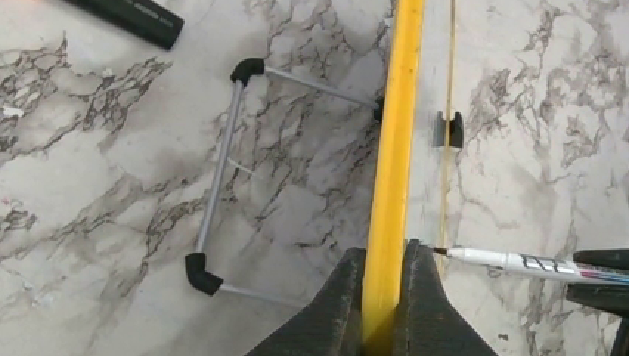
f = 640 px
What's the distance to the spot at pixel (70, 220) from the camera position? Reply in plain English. The spot at pixel (70, 220) lies at roughly 13.4 inches from the camera.
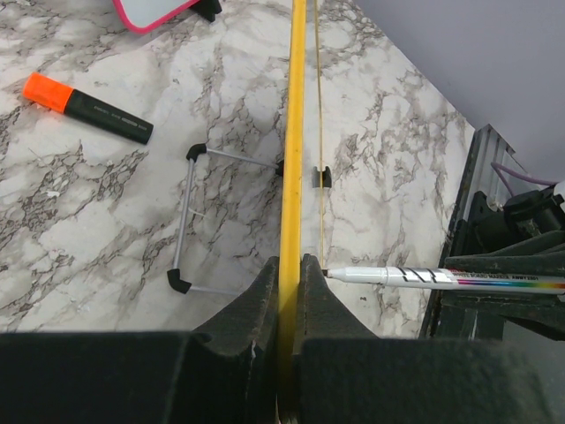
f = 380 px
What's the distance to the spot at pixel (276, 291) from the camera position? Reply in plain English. The spot at pixel (276, 291) lies at roughly 4.3 inches from the camera.
